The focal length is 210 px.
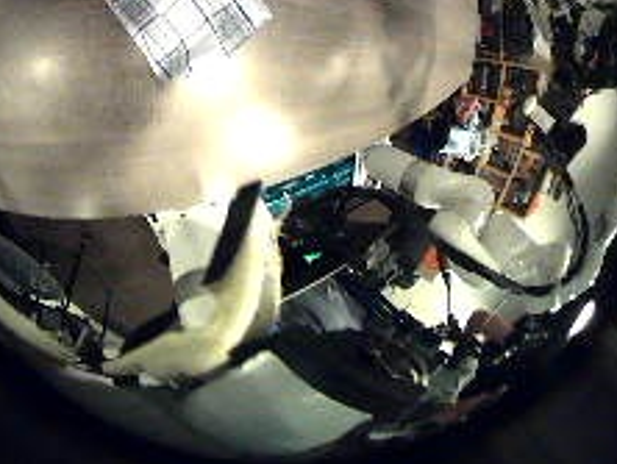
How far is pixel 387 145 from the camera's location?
1.647ft

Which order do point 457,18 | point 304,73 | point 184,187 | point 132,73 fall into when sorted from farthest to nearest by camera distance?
1. point 457,18
2. point 184,187
3. point 304,73
4. point 132,73

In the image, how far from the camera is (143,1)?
0.192 ft

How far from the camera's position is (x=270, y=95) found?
0.20 meters

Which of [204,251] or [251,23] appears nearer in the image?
[251,23]

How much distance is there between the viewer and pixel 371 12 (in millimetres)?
179

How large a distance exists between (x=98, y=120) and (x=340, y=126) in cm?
31.2

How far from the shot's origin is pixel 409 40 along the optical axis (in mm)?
259

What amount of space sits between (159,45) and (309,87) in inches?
7.19

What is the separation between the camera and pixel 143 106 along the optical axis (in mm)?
140

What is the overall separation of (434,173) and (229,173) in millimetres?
408

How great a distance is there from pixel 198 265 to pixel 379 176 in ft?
1.38

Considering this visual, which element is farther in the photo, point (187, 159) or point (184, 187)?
point (184, 187)

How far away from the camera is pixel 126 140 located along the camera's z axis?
155 mm

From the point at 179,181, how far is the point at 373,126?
323 millimetres

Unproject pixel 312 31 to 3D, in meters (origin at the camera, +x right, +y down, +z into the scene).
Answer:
(0.011, -0.215, 0.163)

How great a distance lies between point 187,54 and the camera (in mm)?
102

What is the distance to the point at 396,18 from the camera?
0.683 ft

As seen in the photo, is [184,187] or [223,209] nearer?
[184,187]

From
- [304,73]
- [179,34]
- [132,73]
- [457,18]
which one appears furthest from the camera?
[457,18]

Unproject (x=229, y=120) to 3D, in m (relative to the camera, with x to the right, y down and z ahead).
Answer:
(-0.086, -0.110, 0.197)

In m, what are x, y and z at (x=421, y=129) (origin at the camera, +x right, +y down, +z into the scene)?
(1.244, -0.925, 1.999)

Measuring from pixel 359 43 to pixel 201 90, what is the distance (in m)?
0.23
